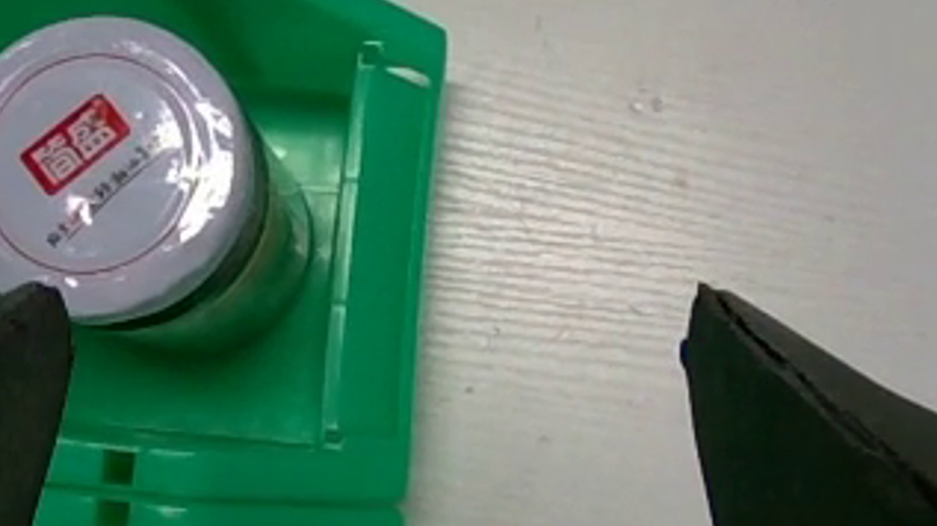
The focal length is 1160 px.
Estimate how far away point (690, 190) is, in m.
0.32
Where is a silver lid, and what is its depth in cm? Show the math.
Location: (104, 172)
Edges: (17, 46), (180, 306)
Size in pixels = √((180 - 17)² + (306 - 46)²) = 307 px
True size ≈ 6.2 cm
Distance = focal length × true size / size in pixels = 1160 × 6.2 / 307 = 23.4 cm
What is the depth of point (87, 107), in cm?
22.8
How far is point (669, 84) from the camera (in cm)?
32.5
